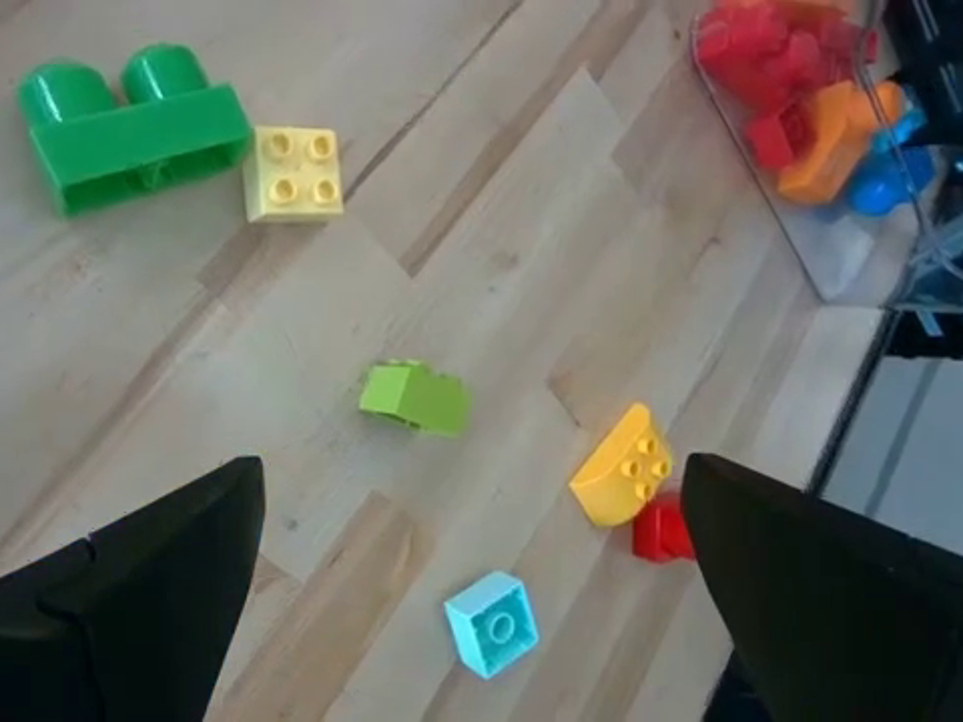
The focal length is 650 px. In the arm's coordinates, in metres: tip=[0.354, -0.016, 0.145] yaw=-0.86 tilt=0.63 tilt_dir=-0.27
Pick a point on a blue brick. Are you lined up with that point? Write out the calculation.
Blue brick: at (488, 610)
Spot straight below the gripper: (233, 413)
Offset right in the image ~ 0.107 m
Offset up in the image ~ -0.092 m
Image right, in the arm's axes = (cos(yaw), sin(yaw)) = (cos(-0.86), sin(-0.86)) = (0.652, -0.758)
Image up, in the arm's axes = (-sin(yaw), cos(yaw)) = (0.758, 0.652)
Move = offset right * image right + offset up * image up = 0.107 * (0.652, -0.758) + (-0.092) * (0.758, 0.652) = (0.000, -0.141) m
New position = tip + move = (0.354, -0.016) + (0.000, -0.141) = (0.354, -0.157) m
Distance to move = sqrt(0.000**2 + (-0.141)**2) = 0.141 m
Lined up (within 0.02 m)? 0.141 >= 0.02, so no
